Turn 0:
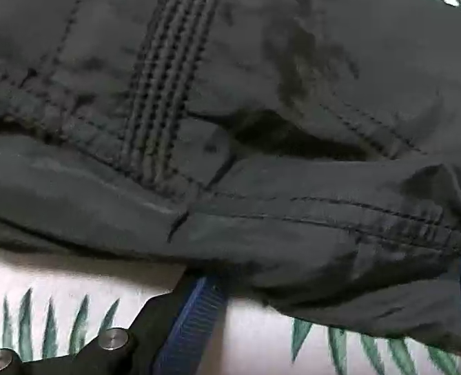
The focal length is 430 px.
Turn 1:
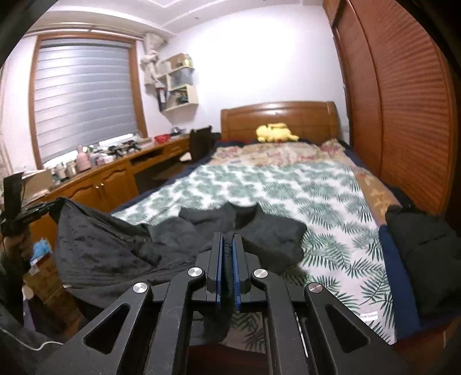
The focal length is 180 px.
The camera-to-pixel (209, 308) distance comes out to 6.0 centimetres.
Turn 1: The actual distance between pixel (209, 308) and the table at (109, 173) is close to 157.9 centimetres.
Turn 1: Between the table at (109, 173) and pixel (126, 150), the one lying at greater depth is pixel (126, 150).
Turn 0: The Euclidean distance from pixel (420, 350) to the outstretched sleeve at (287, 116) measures 8.1 centimetres.
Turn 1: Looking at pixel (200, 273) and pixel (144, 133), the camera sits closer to pixel (200, 273).
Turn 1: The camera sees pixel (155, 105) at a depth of 220.5 centimetres.
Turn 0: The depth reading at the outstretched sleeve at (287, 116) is 11.9 centimetres.
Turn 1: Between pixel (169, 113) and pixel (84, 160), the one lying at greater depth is pixel (169, 113).
